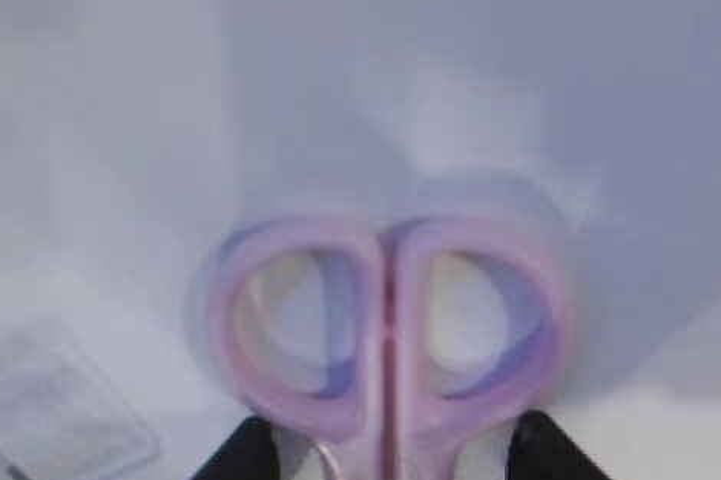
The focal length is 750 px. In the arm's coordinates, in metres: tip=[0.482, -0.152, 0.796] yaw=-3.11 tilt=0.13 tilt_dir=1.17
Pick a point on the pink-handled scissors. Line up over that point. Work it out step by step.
Pink-handled scissors: at (390, 436)
Where the gripper would land: (388, 435)
Offset right in the image ≈ 0.000 m
Offset up in the image ≈ 0.001 m
Image right, in the arm's axes = (cos(yaw), sin(yaw)) = (cos(-3.11), sin(-3.11)) = (-1.000, -0.032)
Image up, in the arm's axes = (-sin(yaw), cos(yaw)) = (0.032, -1.000)
Move = offset right × image right + offset up × image up = 0.000 × (-1.000, -0.032) + 0.001 × (0.032, -1.000) = (0.000, -0.001) m
Target = tip + move = (0.482, -0.152) + (0.000, -0.001) = (0.482, -0.153) m
Length of the move = √(0.000² + (-0.001)²) = 0.001 m
Lined up before moving (within 0.02 m)? 0.001 < 0.02, so yes
